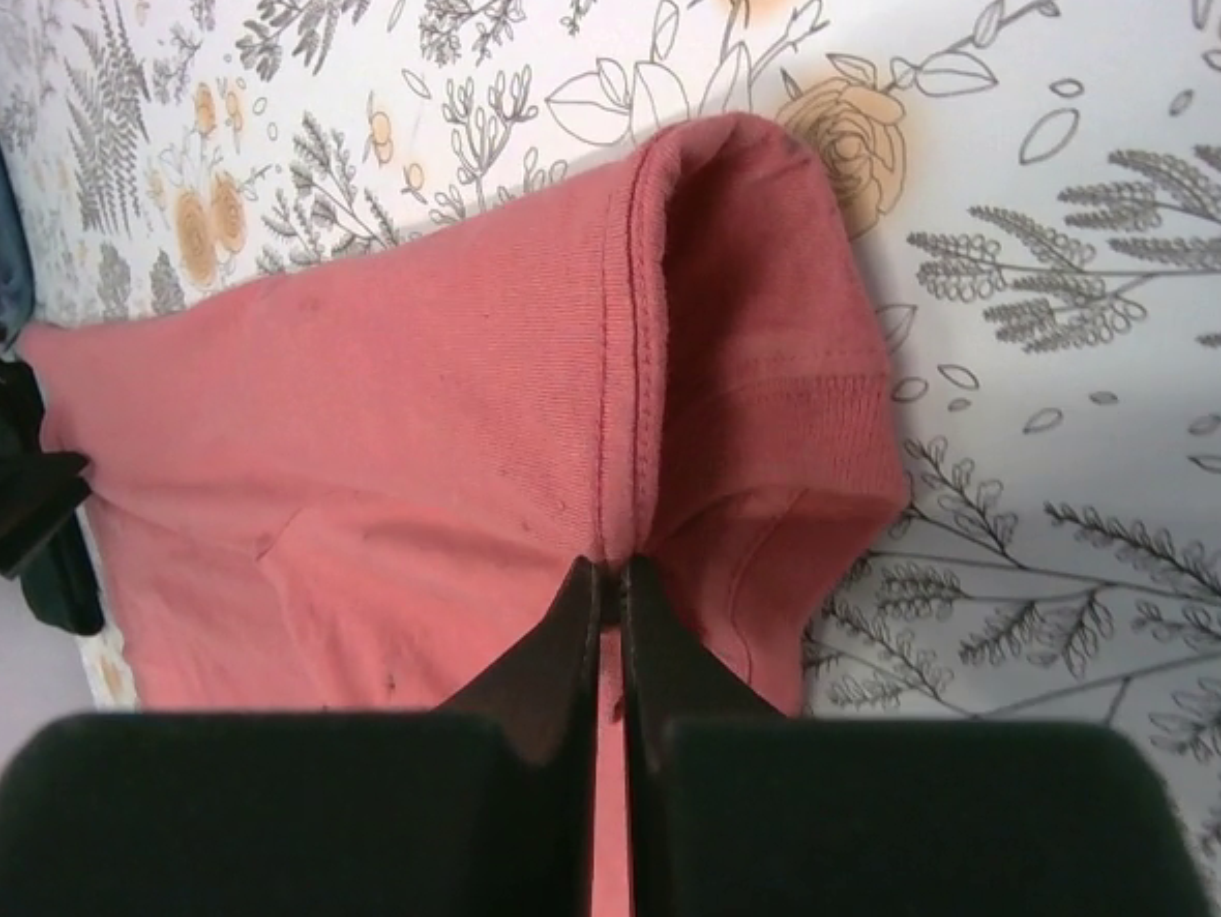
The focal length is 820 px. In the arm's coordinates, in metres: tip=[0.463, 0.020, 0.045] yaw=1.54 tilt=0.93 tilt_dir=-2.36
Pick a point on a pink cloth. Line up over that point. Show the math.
Pink cloth: pixel (361, 458)
Spot straight below the gripper: (660, 551)
Gap right in the picture ≈ -0.138 m
Gap up in the picture ≈ -0.011 m, after correcting for the viewing angle (in raw pixels, the point is above the landing spot)
Picture right, in the arm's axes = (cos(yaw), sin(yaw)) = (cos(1.54), sin(1.54)) = (0.031, 1.000)
Picture up, in the arm's axes = (-sin(yaw), cos(yaw)) = (-1.000, 0.031)
Move = gap right × picture right + gap up × picture up = -0.138 × (0.031, 1.000) + (-0.011) × (-1.000, 0.031) = (0.007, -0.138) m
New position = tip + move = (0.463, 0.020) + (0.007, -0.138) = (0.470, -0.118) m
Distance to move = √(0.007² + (-0.138)²) = 0.138 m
Already lined up (within 0.02 m)? 0.138 ≥ 0.02, so no
